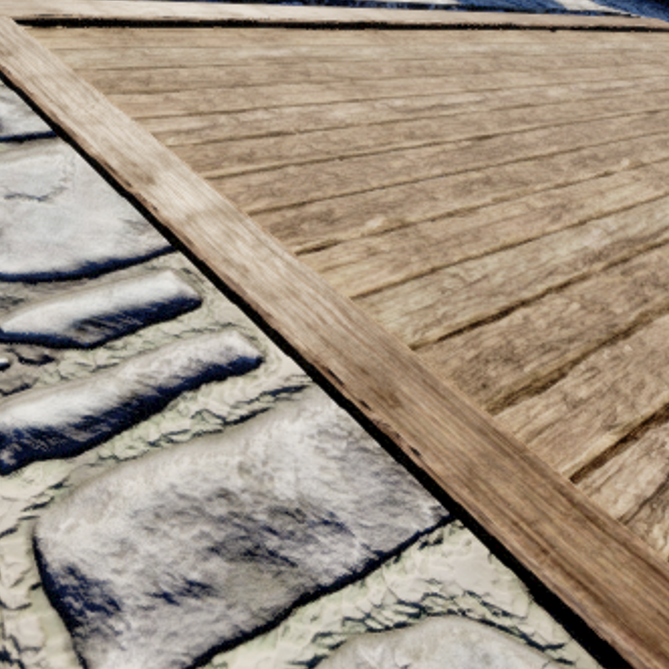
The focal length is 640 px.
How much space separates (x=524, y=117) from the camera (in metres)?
2.97

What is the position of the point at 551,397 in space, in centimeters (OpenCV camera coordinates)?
(42, 13, 140)

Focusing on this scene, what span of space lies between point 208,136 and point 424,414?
1193 mm

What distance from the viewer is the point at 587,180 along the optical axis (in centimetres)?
254

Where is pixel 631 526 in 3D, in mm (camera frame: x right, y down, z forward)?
(486, 328, 1172)

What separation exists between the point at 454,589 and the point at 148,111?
64.5 inches

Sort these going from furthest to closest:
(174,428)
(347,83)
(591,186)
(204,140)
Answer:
(347,83), (591,186), (204,140), (174,428)

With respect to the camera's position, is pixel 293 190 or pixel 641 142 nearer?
pixel 293 190

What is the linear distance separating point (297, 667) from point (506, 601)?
1.13ft

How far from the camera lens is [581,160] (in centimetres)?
271

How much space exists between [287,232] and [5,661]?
1.17 metres

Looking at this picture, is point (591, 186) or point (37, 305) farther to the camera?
point (591, 186)

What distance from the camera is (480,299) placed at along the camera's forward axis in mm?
1632

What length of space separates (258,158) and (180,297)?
775mm

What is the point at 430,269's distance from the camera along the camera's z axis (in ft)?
5.59

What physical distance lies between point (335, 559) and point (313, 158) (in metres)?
1.42

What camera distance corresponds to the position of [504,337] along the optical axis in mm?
1528

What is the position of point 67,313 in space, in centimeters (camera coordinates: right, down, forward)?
(-50, -4, 113)

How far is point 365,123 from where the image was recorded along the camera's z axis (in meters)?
2.38

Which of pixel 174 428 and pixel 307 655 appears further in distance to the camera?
pixel 174 428

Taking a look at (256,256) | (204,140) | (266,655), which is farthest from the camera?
(204,140)

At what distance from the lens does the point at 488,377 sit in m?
1.39

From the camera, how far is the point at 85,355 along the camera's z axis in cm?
106
